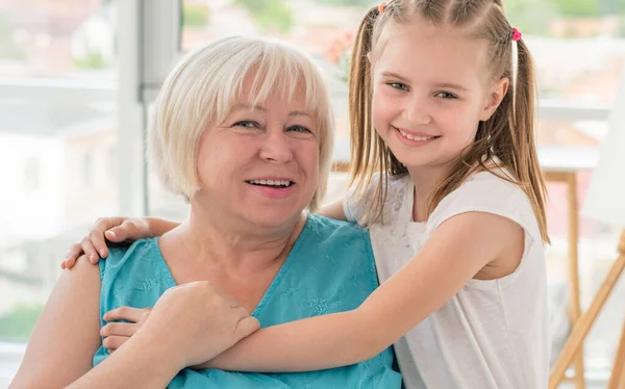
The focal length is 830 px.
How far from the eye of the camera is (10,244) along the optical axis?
3.38 metres

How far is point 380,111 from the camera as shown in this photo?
1.69 m

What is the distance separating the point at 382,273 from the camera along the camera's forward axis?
177 cm

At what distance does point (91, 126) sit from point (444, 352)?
2.02 meters

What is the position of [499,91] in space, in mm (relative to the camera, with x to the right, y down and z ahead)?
(387, -214, 1715)

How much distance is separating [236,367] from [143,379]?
0.60 ft

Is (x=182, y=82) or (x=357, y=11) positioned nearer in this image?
(x=182, y=82)

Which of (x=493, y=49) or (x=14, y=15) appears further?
(x=14, y=15)

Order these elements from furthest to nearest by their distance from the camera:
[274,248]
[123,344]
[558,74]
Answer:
[558,74], [274,248], [123,344]

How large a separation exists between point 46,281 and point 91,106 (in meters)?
0.76

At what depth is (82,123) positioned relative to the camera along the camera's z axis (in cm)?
323

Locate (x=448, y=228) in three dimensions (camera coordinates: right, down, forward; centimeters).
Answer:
(26, 6, 158)

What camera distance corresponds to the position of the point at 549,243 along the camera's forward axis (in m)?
1.81

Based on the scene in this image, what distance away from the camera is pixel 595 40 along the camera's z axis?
3.03 m

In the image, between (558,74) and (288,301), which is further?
(558,74)

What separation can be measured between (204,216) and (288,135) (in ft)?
0.88

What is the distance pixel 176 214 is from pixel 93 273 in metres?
1.59

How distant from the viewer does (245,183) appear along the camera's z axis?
5.46 ft

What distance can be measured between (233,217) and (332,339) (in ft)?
1.14

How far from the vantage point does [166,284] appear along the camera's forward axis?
1.70 m

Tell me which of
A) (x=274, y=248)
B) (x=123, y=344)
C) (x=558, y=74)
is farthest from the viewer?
(x=558, y=74)

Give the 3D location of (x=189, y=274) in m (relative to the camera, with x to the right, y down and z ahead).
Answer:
(-0.26, 0.17, 1.74)

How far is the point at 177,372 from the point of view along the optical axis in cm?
153
